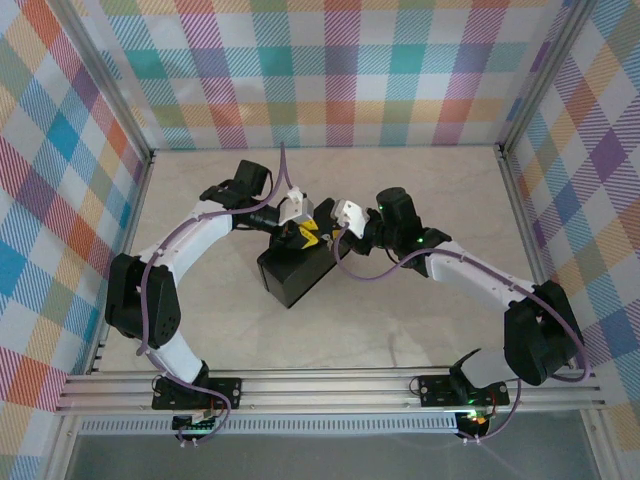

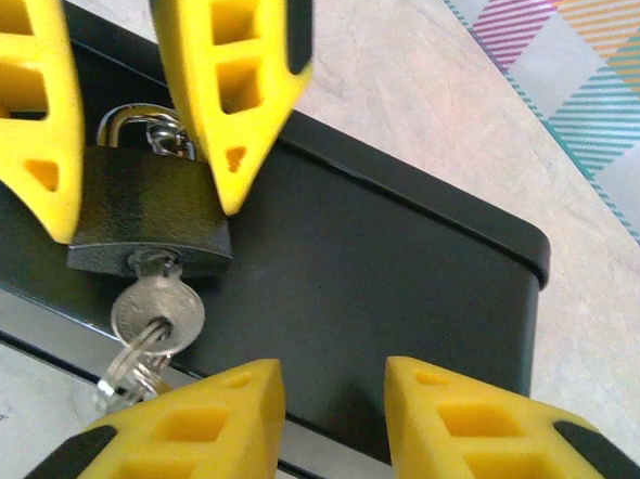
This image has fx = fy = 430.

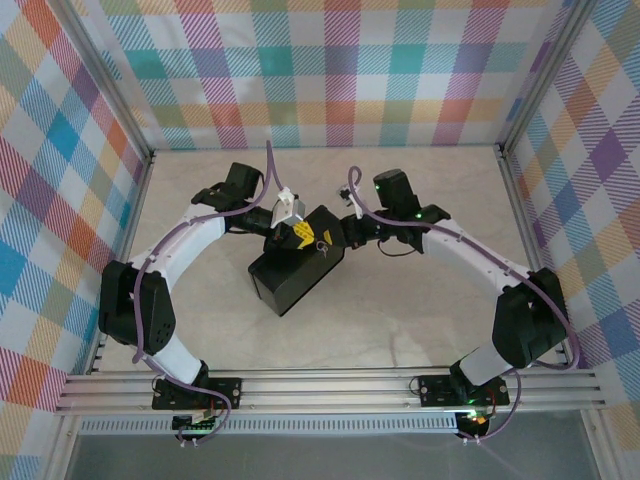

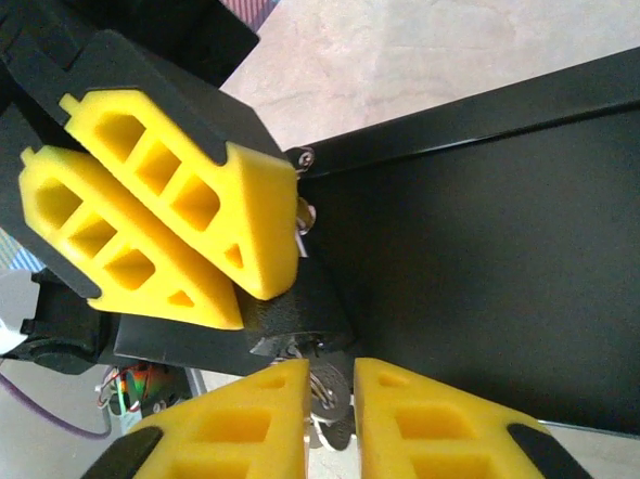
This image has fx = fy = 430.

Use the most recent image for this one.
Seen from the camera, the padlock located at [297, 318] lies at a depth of ten centimetres.
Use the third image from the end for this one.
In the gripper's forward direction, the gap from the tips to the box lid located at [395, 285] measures three centimetres.
